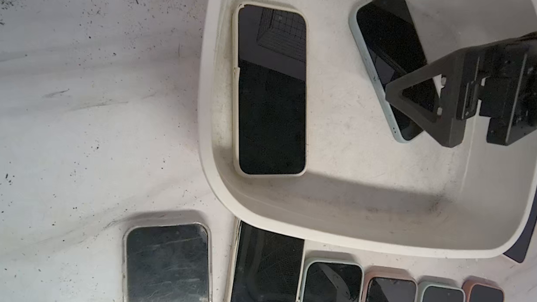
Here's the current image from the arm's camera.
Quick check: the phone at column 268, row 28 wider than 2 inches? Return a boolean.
True

